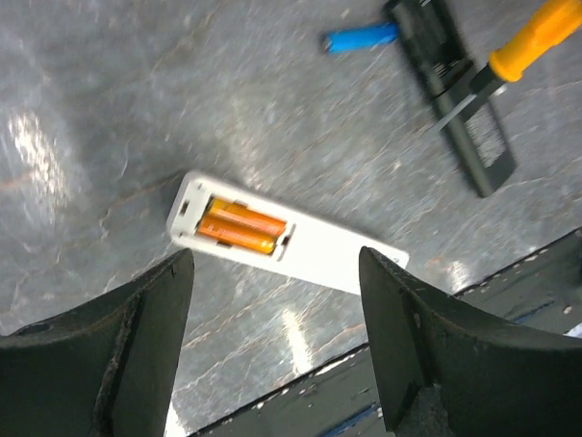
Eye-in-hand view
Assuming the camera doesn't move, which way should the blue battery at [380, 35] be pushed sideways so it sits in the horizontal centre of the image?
left
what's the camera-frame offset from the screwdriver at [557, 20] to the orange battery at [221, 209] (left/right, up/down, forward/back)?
left: 14.5 centimetres, then down: 7.9 centimetres, then forward: 2.7 centimetres
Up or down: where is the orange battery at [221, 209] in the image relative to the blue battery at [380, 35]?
down
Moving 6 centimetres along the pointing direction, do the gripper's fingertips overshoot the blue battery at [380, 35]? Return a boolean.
false
